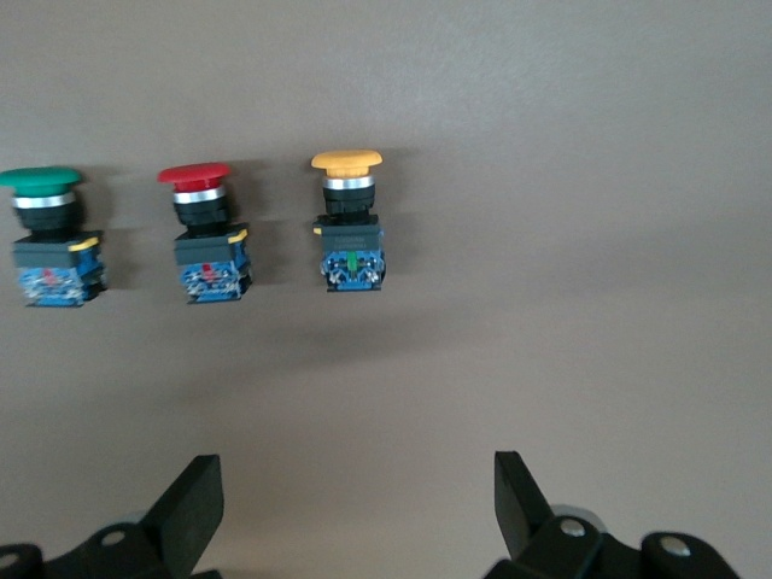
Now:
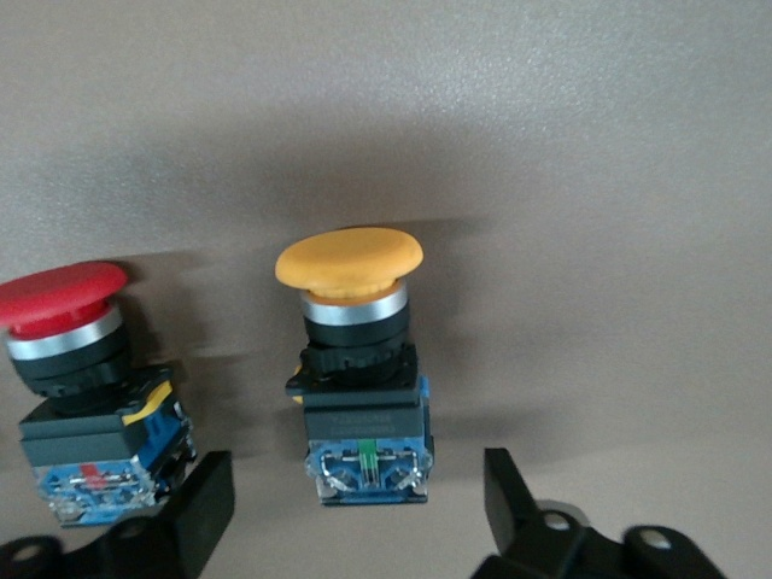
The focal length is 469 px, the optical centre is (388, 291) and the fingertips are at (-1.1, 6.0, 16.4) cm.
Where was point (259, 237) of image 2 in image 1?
[297, 153]
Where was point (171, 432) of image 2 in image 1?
[244, 259]
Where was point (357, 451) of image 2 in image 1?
[346, 259]
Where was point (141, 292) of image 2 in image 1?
[234, 182]
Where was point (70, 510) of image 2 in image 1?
[192, 292]
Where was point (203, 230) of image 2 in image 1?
[268, 149]
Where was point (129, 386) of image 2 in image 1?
[228, 227]
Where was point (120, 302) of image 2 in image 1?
[224, 184]
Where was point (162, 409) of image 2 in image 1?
[242, 243]
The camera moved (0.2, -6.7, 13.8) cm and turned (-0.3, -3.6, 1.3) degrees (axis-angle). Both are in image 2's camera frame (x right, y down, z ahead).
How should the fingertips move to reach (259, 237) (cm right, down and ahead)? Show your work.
Match in image 1: (297, 153)
Lens distortion: small
Corrected for the turn = (297, 153) rotated by (0.3, 3.6, -1.3) degrees = (324, 154)
Shift in y = 154 - 237 = -83 px
Pixels from centre = 154 - 291 = -137 px
Depth = (focal length * move down - pixels from centre * move ahead) / shift = (469 * (-6.7) - (-137) * 13.8) / (-83) = (-3142.3 - (-1890.6)) / (-83) = -1251.7 / (-83) = 15.1 cm
Right of the camera = (x - centre x) * depth / focal length = (259 - 388) * 15.1 / 469 = -4.2 cm
Down from the camera = (y - centre y) * depth / focal length = (237 - 291) * 15.1 / 469 = -1.7 cm
Offset = (right, down, depth) - fingertips = (-4.2, -1.7, 15.1) - (-1.1, 6.0, 16.4) = (-3.1, -7.7, -1.3) cm
Between the fingers? no
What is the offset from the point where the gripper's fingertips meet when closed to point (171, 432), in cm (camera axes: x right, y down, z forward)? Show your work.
Match in image 1: (244, 259)
Lens distortion: small
Corrected for the turn = (244, 259) rotated by (0.3, 3.6, -1.3) degrees = (275, 260)
Shift in y = 260 - 432 = -172 px
Pixels from centre = 260 - 291 = -31 px
Depth = (focal length * move down - pixels from centre * move ahead) / shift = (469 * (-6.7) - (-31) * 13.8) / (-172) = (-3142.3 - (-427.8)) / (-172) = -2714.5 / (-172) = 15.8 cm
Right of the camera = (x - centre x) * depth / focal length = (171 - 388) * 15.8 / 469 = -7.3 cm
Down from the camera = (y - centre y) * depth / focal length = (432 - 291) * 15.8 / 469 = 4.8 cm
Offset = (right, down, depth) - fingertips = (-7.3, 4.8, 15.8) - (-1.1, 6.0, 16.4) = (-6.2, -1.2, -0.6) cm
Between the fingers? no
